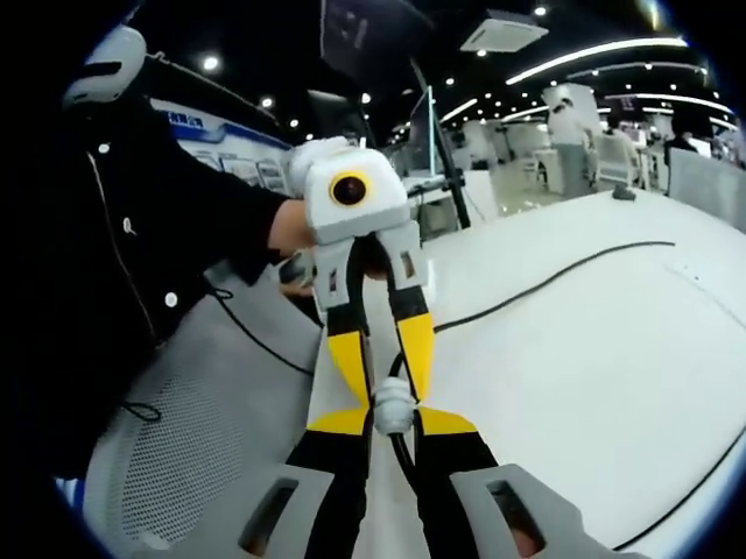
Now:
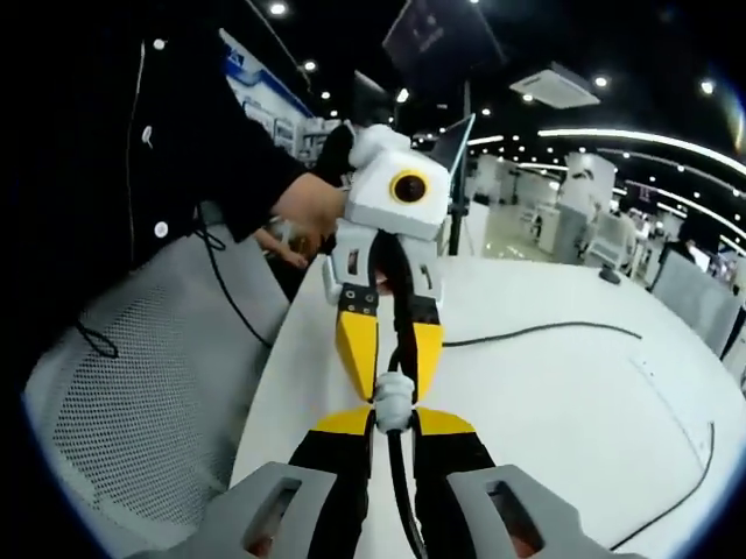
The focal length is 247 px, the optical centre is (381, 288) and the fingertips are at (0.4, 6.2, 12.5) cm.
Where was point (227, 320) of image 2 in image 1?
[263, 362]
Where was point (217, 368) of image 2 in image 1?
[268, 408]
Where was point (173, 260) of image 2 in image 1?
[196, 324]
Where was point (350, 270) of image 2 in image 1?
[332, 292]
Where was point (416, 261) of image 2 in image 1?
[397, 252]
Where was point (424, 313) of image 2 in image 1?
[409, 306]
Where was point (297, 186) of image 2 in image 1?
[283, 219]
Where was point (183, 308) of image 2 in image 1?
[218, 362]
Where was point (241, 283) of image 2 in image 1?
[265, 324]
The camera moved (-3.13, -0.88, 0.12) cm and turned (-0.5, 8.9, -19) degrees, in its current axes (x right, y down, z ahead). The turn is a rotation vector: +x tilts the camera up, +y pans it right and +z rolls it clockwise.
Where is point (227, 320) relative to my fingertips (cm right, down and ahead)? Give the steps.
Same point in image 1: (263, 362)
Lens distortion: too large to triangulate
Estimated depth: about 25.2 cm
Right of the camera: about -18.4 cm
Down from the camera: about 3.8 cm
From the fingertips = (right, down, depth) - fingertips = (-18.4, 3.8, 25.2) - (0.4, 6.2, 12.5) = (-18.8, -2.4, 12.7) cm
Between the fingers? no
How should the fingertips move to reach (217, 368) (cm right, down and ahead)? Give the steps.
Same point in image 1: (268, 408)
Lens distortion: too large to triangulate
Estimated depth: about 21.0 cm
Right of the camera: about -17.5 cm
Down from the camera: about 8.5 cm
From the fingertips = (right, down, depth) - fingertips = (-17.5, 8.5, 21.0) - (0.4, 6.2, 12.5) = (-17.9, 2.3, 8.5) cm
Between the fingers? no
